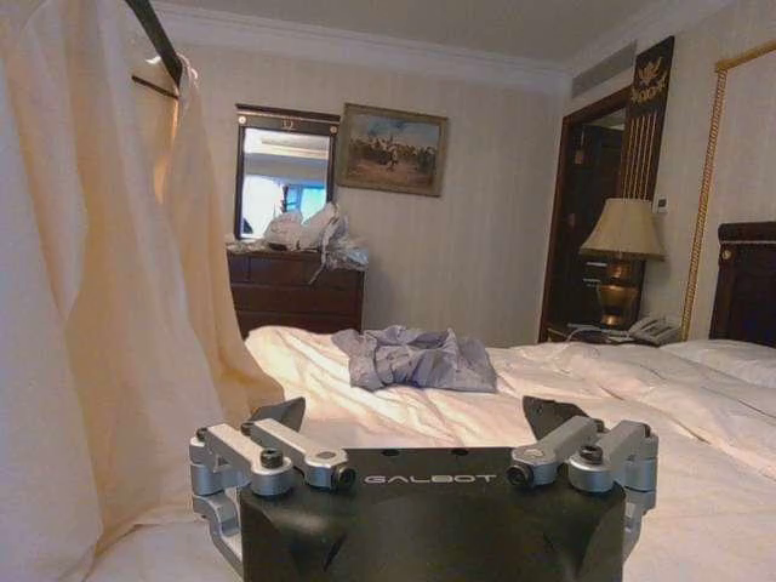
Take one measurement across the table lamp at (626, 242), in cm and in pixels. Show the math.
Actual size ≈ 60.3 cm
Edge pixels: (599, 301), (646, 200)
Size in the image = sqrt((646 - 599)^2 + (301 - 200)^2) = 111 px
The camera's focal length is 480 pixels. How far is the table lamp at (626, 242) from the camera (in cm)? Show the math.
Depth = focal length * actual size / size in the image = 480 * 60.3 / 111 = 260.8 cm
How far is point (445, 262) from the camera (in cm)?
385.5
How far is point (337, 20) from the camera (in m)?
3.306
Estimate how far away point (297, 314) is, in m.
3.206
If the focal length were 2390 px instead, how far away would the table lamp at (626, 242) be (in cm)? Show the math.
Depth = focal length * actual size / size in the image = 2390 * 60.3 / 111 = 1298.4 cm
